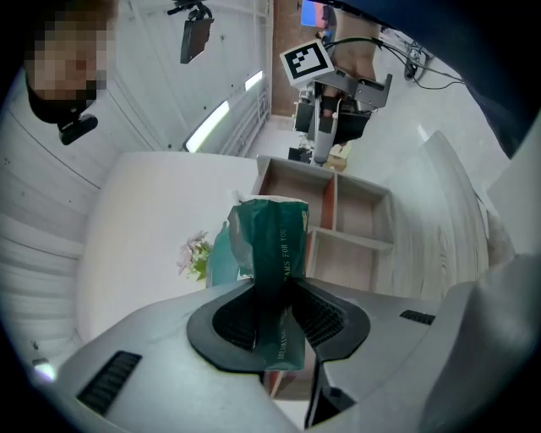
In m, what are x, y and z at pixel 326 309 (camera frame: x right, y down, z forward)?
(0.029, 0.052, 0.057)

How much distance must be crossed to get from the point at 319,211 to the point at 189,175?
0.70 m

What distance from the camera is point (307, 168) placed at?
0.52 meters

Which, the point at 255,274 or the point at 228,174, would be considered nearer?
the point at 255,274

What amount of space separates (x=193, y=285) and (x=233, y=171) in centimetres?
56.9

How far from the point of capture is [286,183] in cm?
60.4

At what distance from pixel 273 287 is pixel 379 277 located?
2.197ft

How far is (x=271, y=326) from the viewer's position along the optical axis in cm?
8.7

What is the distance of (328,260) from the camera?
0.49 meters

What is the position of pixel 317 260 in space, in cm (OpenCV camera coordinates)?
(18.1, 18.4, 49.1)

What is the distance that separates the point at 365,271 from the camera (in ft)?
1.61

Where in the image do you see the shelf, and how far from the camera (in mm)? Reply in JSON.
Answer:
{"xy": [355, 220], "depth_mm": 579}

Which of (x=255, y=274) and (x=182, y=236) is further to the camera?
(x=182, y=236)

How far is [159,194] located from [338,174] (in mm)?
925

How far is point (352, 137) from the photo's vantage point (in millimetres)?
173

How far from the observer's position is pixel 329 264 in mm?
488

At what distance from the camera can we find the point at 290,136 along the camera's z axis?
3.88 meters

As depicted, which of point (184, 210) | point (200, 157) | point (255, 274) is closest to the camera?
point (255, 274)
